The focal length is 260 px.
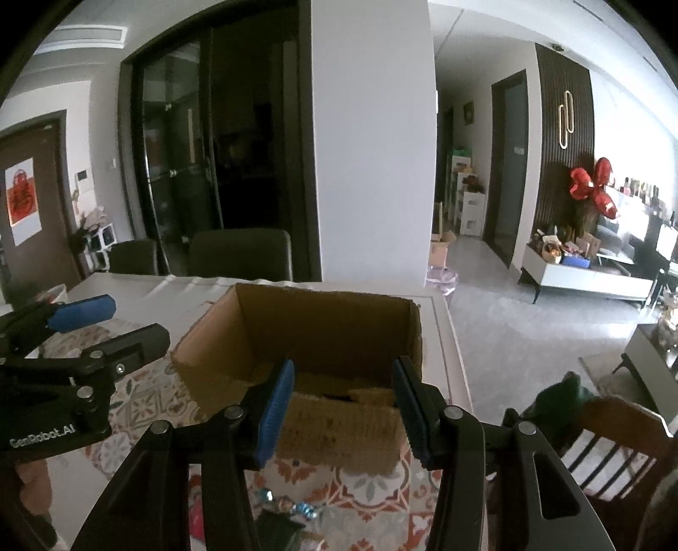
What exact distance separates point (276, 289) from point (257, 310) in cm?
5.0

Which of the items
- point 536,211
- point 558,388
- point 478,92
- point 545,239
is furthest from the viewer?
point 478,92

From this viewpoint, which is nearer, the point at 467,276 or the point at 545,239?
the point at 545,239

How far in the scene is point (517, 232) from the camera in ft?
7.24

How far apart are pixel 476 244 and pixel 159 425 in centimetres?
342.2

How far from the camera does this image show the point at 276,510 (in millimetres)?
199

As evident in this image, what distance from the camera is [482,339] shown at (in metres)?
1.49

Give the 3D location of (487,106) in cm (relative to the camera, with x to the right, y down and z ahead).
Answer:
(185.8, -239.7, 235.4)

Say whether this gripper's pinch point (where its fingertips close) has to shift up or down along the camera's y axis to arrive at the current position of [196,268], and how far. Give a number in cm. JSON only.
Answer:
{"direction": "up", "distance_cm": 11.2}

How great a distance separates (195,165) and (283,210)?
70.2 centimetres

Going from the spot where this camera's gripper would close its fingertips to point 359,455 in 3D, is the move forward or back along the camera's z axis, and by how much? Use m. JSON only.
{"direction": "forward", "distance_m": 0.087}

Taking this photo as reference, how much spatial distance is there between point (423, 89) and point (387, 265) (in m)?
0.97

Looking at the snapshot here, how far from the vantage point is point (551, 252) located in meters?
1.52

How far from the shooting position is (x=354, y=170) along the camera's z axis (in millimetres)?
1186

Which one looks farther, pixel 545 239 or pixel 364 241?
pixel 545 239

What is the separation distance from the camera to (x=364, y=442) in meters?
0.20

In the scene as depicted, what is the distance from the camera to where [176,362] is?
0.21m

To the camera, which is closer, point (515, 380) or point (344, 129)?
point (344, 129)

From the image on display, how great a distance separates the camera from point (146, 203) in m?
1.52

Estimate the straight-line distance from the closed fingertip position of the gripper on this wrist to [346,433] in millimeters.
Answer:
103

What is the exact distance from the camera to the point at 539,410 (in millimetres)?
275

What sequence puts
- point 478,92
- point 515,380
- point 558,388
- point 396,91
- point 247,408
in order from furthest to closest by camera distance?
1. point 478,92
2. point 515,380
3. point 396,91
4. point 558,388
5. point 247,408

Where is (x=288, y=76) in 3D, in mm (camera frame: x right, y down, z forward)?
(-309, -1210, 1076)

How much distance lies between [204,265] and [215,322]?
54.2 cm

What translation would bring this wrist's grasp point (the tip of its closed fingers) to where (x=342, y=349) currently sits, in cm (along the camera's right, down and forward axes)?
(-0.2, 3.9, 20.9)

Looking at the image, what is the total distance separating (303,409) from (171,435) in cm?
13.5

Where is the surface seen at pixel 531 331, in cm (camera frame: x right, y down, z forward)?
(134.6, 28.5, 150.1)
